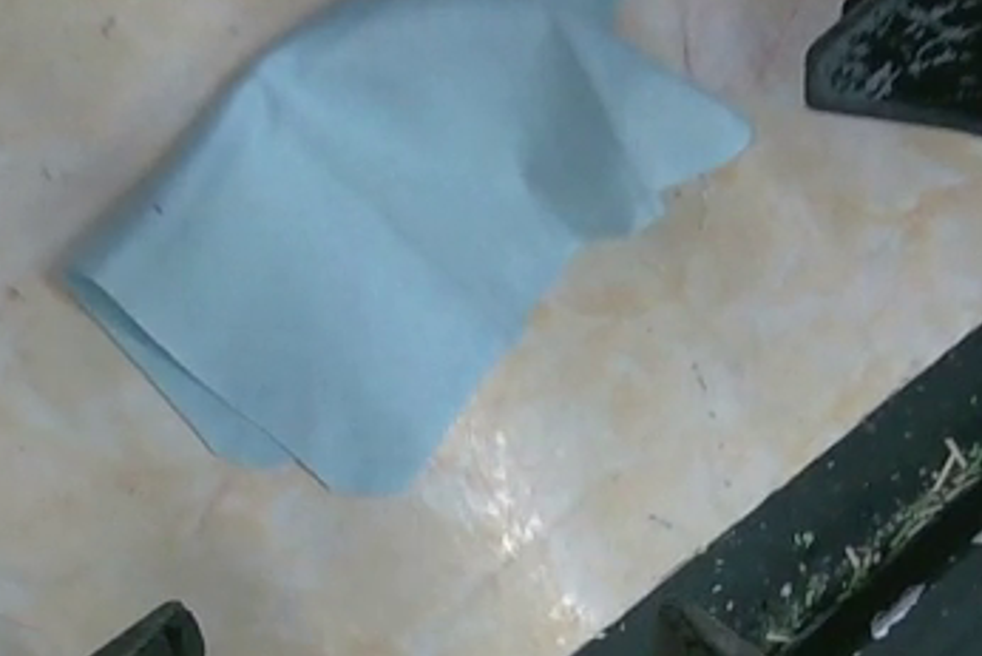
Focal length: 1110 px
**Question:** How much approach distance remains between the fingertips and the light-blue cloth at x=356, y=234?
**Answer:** 9.3 cm

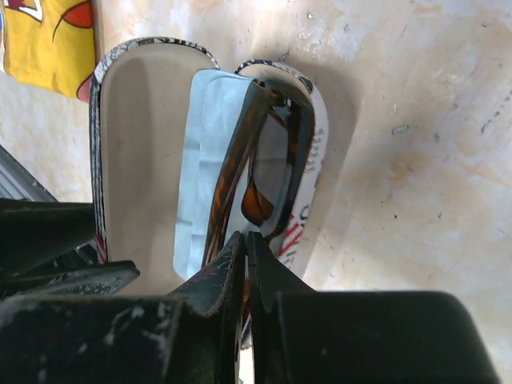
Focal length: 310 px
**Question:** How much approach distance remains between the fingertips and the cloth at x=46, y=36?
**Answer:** 14.7 cm

